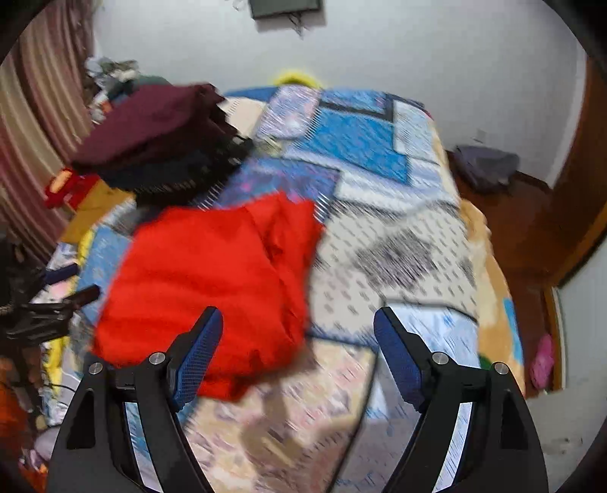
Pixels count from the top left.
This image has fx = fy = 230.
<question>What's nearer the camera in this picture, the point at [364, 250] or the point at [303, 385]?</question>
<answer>point at [303, 385]</answer>
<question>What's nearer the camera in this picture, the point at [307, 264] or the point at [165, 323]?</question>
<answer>point at [165, 323]</answer>
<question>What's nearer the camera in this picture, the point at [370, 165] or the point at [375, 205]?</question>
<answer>point at [375, 205]</answer>
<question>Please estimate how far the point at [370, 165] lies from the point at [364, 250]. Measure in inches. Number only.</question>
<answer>10.1</answer>
